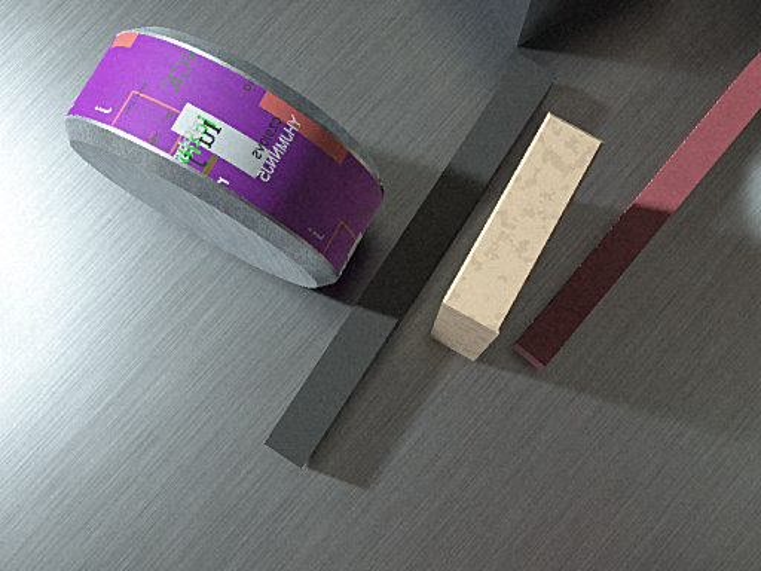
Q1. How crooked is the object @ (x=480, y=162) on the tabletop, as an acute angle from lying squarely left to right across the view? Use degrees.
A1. 57

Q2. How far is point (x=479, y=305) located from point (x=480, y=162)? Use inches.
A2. 3

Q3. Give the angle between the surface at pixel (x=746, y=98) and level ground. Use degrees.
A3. 0

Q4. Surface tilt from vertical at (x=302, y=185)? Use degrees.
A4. 49

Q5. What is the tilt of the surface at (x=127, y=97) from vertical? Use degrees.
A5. 63

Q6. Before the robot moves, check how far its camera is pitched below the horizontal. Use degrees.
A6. 80

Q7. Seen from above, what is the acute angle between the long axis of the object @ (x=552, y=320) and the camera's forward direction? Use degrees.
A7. 42

